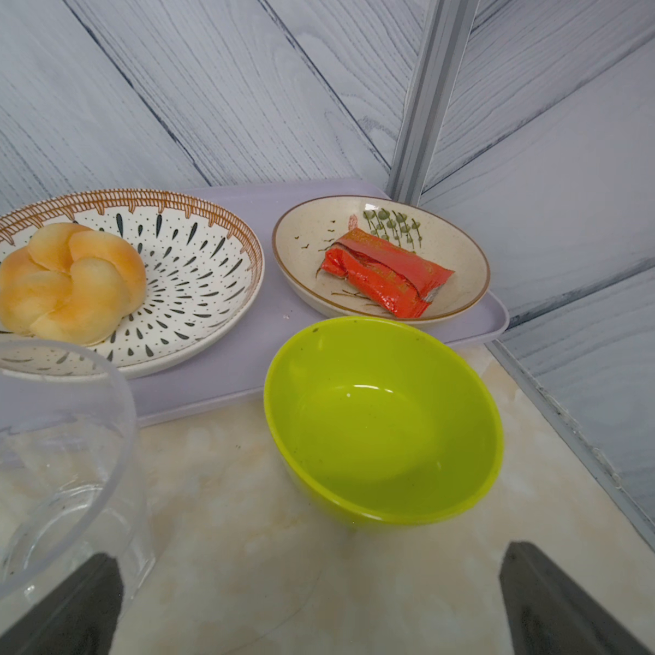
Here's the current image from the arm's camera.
Which way is the packet at (385, 275) from the gripper, left or right? Answer in a sentence.
The lateral correction needed for the packet at (385, 275) is to the right.
tcp to the packet at (385, 275) along the approach axis, how far
Use cm. Answer in a sentence.
The packet at (385, 275) lies ahead of the gripper tips, along the gripper axis, by 21.6 cm.
Q: lateral offset of the small plate at (302, 239) from the end effector's fingertips. Use cm. Answer in a sentence.
I need to move sideways to line up with the small plate at (302, 239), and the move is 0.5 cm to the right.
Approach-axis distance from fingertips to the small plate at (302, 239), please. Use cm. Answer in a sentence.
Along where the gripper points, the separation between its tips and the small plate at (302, 239) is 27.6 cm.
Gripper vs the small plate at (302, 239) in the camera picture: move up or move down to point straight at it? Answer in a sentence.
To face the small plate at (302, 239) head-on, the arm should shift in its camera frame up.
